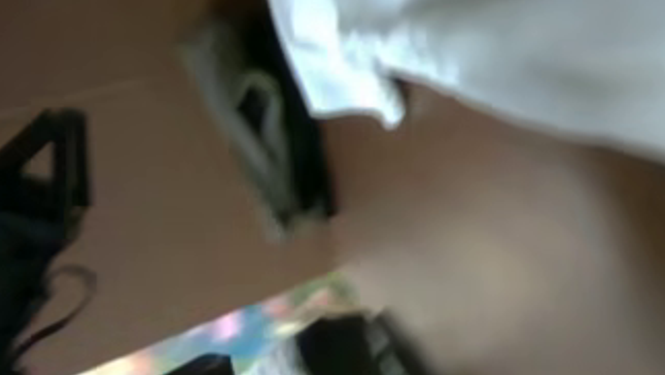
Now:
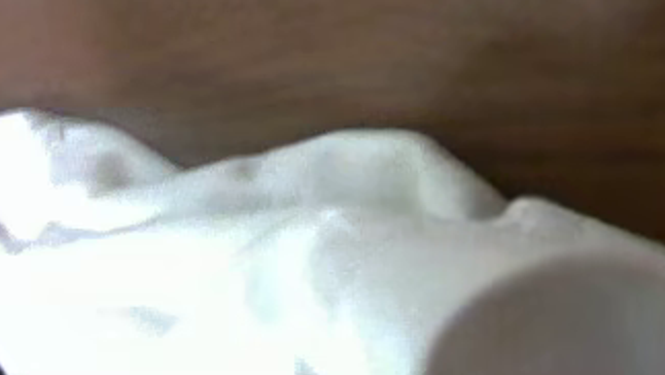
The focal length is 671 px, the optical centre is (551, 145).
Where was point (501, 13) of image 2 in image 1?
out of view
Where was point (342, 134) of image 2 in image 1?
out of view
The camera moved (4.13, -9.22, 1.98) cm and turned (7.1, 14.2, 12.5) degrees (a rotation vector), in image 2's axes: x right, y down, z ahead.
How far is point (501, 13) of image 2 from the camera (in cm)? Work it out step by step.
Match in image 1: out of view, so can't triangulate
Estimated depth ≈ 8.6 cm
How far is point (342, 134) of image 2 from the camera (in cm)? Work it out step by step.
Match in image 1: out of view, so can't triangulate
Estimated depth ≈ 11.9 cm
